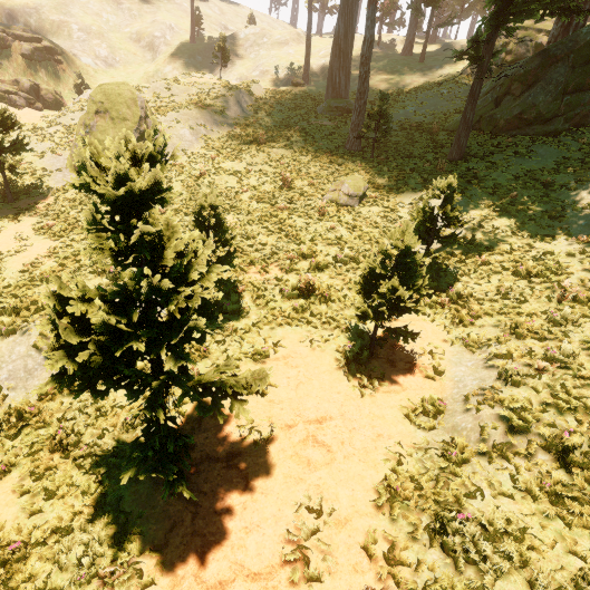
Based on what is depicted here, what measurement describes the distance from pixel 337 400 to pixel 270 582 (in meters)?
3.81

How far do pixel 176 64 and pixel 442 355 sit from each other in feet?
165

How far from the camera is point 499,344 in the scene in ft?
31.7

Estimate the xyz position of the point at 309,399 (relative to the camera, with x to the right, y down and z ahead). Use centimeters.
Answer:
(31, 247, 854)

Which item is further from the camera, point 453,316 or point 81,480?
point 453,316

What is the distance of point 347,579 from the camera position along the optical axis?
18.5 ft

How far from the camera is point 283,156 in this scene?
71.4 feet

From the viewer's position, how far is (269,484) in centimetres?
686

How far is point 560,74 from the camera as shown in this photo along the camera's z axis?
782 inches

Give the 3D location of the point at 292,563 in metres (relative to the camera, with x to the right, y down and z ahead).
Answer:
(-0.06, 4.30, 5.82)

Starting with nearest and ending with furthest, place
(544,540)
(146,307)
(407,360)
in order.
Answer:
(146,307) → (544,540) → (407,360)

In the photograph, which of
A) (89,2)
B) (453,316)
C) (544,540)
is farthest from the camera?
(89,2)

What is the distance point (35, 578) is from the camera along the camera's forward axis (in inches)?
215

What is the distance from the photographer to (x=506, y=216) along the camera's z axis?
15017 millimetres

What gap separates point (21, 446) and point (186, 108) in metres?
22.8

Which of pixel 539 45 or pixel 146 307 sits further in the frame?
pixel 539 45

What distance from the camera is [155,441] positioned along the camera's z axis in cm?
541

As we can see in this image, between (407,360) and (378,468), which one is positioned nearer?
(378,468)

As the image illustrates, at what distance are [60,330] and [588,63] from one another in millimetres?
26525

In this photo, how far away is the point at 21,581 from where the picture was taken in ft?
17.6

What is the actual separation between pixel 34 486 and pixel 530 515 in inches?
347

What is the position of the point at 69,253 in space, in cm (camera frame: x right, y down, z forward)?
(-862, -158, 1301)

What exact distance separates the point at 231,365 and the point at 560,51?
80.7ft
